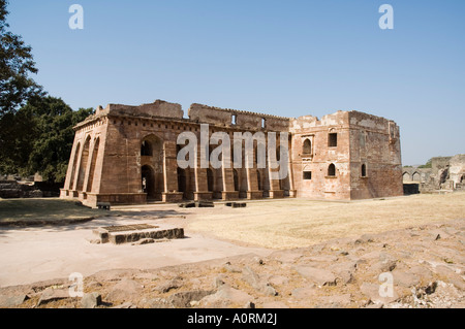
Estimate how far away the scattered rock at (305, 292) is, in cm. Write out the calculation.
Edge pixels: (291, 295), (317, 290)
Physical size ≈ 33.9 cm
Apparent size = √((317 - 291)² + (295 - 290)²) = 26 px
Focal length ≈ 320 px
Depth = focal length × physical size / apparent size = 320 × 33.9 / 26 = 417.2 cm
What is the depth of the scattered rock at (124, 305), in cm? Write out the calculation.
Edge pixels: (111, 307), (137, 306)
Physical size ≈ 28.8 cm
Apparent size = √((137 - 111)² + (307 - 306)²) = 26 px
Depth = focal length × physical size / apparent size = 320 × 28.8 / 26 = 354.5 cm
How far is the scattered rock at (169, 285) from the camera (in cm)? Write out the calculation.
Edge pixels: (155, 291), (180, 281)
Physical size ≈ 37.0 cm
Apparent size = √((180 - 155)² + (291 - 281)²) = 27 px
Depth = focal length × physical size / apparent size = 320 × 37.0 / 27 = 438.5 cm
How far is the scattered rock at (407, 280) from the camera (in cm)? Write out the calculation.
Edge pixels: (393, 277), (419, 280)
Physical size ≈ 37.0 cm
Apparent size = √((419 - 393)² + (280 - 277)²) = 26 px
Depth = focal length × physical size / apparent size = 320 × 37.0 / 26 = 455.4 cm
